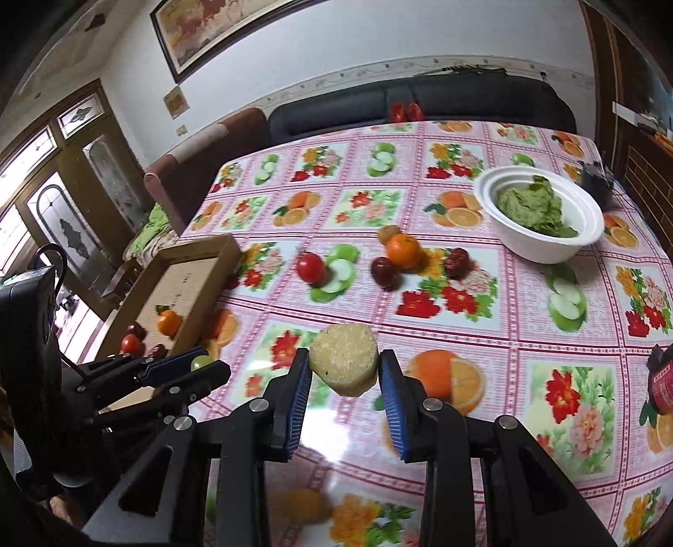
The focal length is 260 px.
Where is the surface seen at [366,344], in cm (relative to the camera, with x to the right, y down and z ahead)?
(1.0, 2.4, 11.2)

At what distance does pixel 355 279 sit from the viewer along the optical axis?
0.271 m

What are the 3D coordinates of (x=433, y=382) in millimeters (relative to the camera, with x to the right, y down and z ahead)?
(68, 70, 178)

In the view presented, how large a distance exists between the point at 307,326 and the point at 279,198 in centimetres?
28.3

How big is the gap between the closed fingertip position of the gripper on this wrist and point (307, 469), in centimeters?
10.4

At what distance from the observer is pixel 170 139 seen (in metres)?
1.954

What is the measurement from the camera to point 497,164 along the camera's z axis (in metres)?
0.324

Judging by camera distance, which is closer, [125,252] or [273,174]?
[273,174]

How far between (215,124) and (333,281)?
165.8cm

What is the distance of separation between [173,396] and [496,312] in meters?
0.248

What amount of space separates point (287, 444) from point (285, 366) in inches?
6.53

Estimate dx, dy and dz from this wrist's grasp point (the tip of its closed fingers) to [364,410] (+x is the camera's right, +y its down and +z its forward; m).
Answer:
(0.015, 0.054, 0.050)

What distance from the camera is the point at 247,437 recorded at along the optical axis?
0.197 ft

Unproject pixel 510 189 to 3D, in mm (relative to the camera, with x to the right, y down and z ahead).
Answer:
(187, -113, 230)

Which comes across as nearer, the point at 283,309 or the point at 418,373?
the point at 418,373

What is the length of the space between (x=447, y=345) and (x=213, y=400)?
0.223 metres

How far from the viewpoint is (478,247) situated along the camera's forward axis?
24.9cm

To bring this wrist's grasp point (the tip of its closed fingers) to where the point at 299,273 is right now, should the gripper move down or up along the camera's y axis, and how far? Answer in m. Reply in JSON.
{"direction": "up", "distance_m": 0.054}

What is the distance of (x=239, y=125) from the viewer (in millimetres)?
1376

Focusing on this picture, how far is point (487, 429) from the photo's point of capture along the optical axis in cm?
6.5

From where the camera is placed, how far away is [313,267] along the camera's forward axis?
269mm

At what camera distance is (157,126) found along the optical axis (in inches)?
71.68

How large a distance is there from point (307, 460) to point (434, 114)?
1.398 m

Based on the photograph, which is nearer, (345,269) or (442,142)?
(345,269)

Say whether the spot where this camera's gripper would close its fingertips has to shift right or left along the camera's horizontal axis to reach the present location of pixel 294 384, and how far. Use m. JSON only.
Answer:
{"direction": "left", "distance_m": 0.019}

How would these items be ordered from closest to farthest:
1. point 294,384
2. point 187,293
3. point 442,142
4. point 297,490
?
point 294,384, point 297,490, point 187,293, point 442,142

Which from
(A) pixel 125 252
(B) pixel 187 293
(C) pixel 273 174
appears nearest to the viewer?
(B) pixel 187 293
